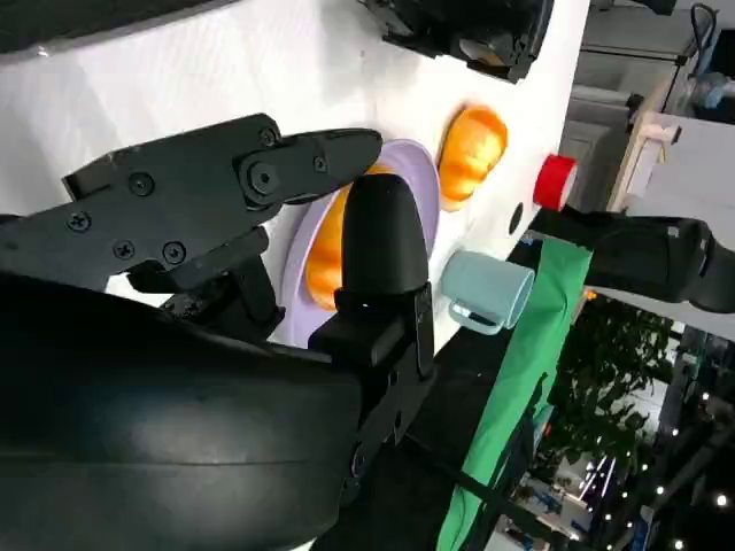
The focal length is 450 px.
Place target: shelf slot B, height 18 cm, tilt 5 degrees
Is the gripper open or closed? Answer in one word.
Open
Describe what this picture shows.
A black robotic gripper reaches over a purple dish holding a bread-like item on a white table, with another bread-like item, a light blue mug and a red object nearby.
Checking: how far is the mug at 488,288 from my camera right now? (in m) Digits only.
0.52
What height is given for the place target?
18 cm
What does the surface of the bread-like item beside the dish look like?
It is golden orange with lighter and darker bands across it.
